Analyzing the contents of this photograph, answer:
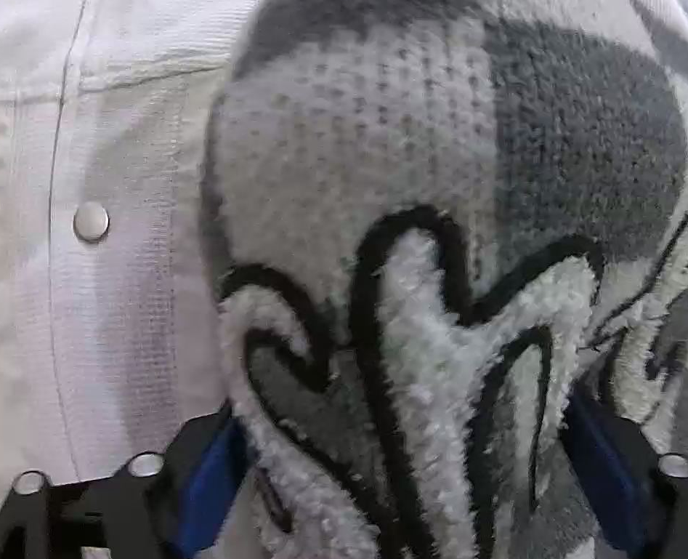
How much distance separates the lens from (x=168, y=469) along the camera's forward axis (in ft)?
0.253

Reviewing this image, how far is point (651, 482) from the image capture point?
0.062 m

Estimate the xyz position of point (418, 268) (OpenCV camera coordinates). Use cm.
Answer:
(1.1, -0.2, 6.4)

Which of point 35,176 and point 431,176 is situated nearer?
point 431,176

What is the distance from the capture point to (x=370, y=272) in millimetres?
65

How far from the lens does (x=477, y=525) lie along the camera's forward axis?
3.03 inches

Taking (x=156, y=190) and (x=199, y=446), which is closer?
(x=199, y=446)

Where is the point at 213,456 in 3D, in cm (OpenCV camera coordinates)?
(-2.7, 3.5, 8.2)

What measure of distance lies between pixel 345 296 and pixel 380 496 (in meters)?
0.039

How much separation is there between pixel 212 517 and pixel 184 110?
0.422 feet

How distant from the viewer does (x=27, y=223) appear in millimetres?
123

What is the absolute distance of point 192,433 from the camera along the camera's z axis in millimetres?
90

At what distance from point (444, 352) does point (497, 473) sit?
0.030 m

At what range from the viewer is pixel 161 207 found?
0.142 meters

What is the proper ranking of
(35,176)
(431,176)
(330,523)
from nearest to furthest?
(431,176)
(330,523)
(35,176)

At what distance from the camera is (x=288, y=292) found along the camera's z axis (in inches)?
2.80

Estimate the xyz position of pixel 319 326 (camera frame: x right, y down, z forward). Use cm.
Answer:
(-0.4, 0.7, 7.1)

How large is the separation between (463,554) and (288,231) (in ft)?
0.238

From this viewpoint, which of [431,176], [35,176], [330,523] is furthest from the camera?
[35,176]

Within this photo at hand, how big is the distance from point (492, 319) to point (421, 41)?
0.144ft

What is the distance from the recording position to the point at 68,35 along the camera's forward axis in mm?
123

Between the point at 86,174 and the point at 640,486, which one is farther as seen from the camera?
the point at 86,174
